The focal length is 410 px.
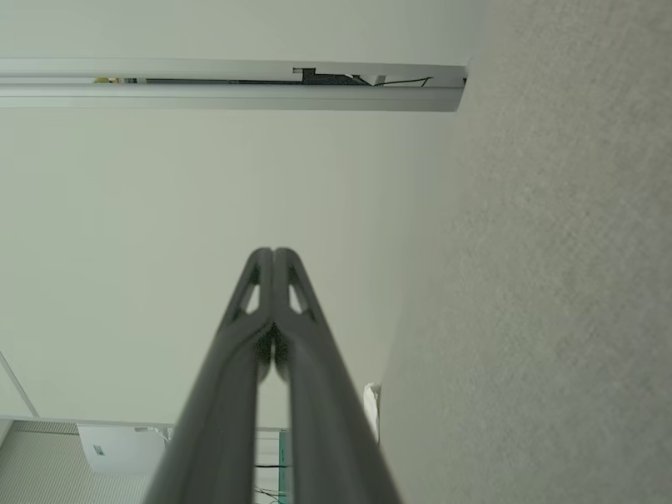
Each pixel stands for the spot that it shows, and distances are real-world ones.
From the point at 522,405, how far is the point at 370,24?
21.42 inches

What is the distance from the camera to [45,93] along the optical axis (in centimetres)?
59.3

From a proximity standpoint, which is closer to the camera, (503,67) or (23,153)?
(503,67)

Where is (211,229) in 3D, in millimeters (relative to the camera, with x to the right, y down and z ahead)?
(-248, -46, 792)

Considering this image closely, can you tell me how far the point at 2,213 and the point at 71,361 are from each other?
470mm

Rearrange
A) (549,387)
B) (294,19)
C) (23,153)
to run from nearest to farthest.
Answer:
(549,387) < (294,19) < (23,153)

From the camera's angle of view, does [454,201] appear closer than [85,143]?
Yes

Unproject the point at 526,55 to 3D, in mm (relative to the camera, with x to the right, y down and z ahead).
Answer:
(108, -112, 241)

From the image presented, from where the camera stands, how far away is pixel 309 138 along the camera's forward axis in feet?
2.254

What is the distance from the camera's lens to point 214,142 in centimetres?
67.9

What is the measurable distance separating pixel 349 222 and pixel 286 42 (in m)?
0.346

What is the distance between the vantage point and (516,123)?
251 mm

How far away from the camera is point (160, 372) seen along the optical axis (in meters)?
1.068

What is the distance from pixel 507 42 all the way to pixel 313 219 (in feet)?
1.811

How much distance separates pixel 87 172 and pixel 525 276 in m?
0.737

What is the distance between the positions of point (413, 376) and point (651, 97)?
34.8 cm

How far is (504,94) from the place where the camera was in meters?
0.266

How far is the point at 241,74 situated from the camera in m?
0.615

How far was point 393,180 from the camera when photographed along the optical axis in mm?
749

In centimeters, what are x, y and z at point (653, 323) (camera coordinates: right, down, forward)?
(11.4, 2.6, 16.1)

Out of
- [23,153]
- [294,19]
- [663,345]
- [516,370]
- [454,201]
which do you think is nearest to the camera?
[663,345]

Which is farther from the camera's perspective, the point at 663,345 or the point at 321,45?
the point at 321,45

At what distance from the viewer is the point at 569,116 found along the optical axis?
204 mm
